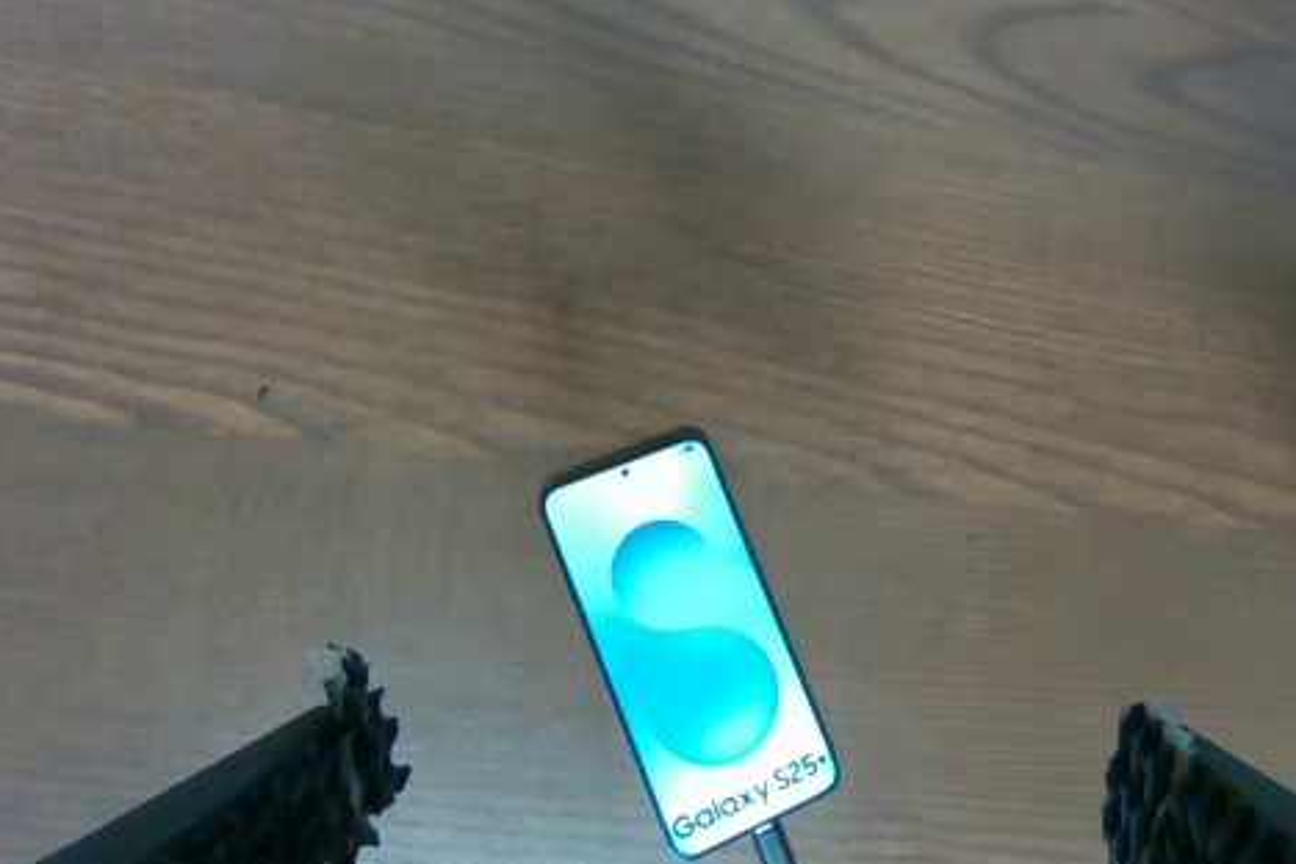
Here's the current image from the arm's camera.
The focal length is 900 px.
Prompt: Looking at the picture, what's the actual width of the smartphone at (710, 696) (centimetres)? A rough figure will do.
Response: 7 cm

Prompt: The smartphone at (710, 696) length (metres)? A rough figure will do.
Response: 0.16 m

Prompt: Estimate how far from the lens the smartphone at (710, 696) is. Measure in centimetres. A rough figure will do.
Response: 36 cm

